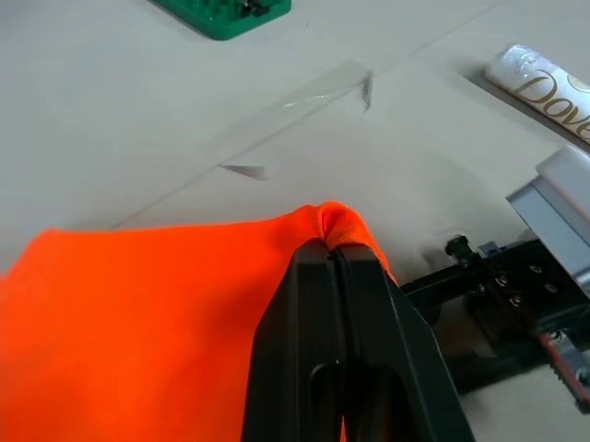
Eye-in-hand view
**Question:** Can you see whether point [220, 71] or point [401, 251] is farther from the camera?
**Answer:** point [220, 71]

